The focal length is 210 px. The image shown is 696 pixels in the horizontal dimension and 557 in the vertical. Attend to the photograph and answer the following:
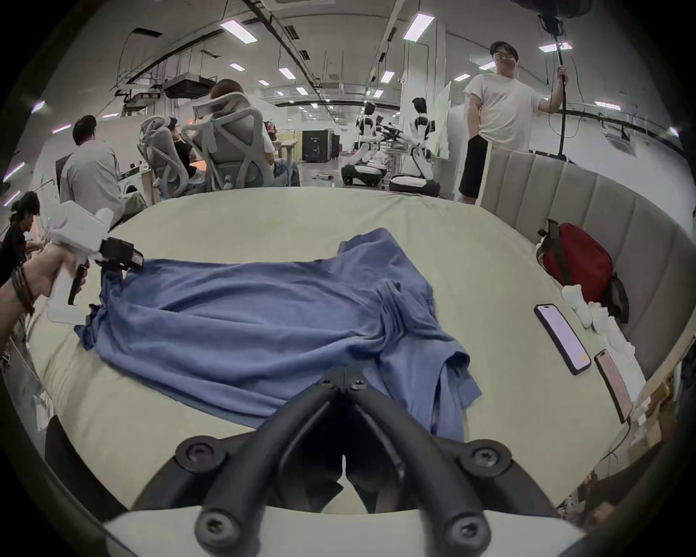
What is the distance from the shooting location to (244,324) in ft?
0.691

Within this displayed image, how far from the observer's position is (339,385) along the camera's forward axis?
0.286 ft

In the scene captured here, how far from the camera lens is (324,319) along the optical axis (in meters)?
0.245

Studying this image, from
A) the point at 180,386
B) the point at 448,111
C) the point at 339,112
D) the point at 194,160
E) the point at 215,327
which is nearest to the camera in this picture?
the point at 180,386

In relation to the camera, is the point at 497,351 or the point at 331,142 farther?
the point at 331,142

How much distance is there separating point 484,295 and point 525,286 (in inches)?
6.04

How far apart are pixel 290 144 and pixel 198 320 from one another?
51.35 inches

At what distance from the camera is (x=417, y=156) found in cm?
239.3

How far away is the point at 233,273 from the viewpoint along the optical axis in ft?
1.005

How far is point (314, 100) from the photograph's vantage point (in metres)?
5.083

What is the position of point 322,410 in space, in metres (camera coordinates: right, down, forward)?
(-0.010, 0.052, 0.071)

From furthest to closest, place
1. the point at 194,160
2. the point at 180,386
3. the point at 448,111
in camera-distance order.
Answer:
the point at 448,111, the point at 194,160, the point at 180,386

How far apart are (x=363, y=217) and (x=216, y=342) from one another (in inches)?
19.92

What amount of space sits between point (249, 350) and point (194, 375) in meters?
0.072

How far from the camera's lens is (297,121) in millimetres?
5435

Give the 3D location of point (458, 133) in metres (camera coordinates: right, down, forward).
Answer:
(1.602, -2.105, 2.231)

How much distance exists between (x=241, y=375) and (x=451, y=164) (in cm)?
343.8

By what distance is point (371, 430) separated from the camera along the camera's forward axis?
61mm

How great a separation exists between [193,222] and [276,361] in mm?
627

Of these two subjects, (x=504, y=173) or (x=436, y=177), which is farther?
(x=436, y=177)

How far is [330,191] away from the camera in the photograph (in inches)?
33.92

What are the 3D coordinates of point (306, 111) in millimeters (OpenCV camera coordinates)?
(-1367, -5537, 5293)

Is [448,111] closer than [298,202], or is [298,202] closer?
[298,202]
